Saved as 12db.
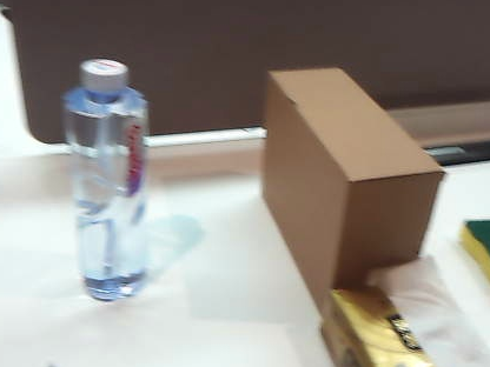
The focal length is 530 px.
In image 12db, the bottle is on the left.
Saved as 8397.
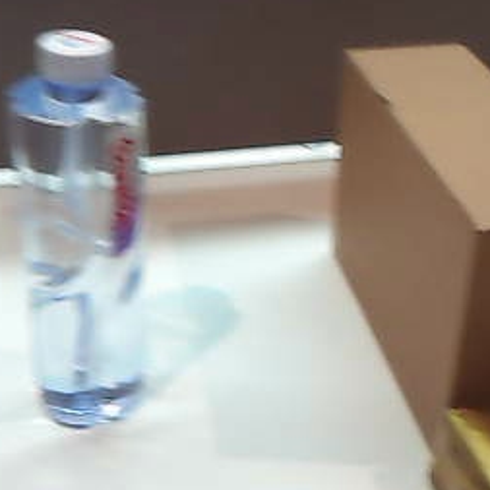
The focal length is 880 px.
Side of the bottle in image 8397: left.
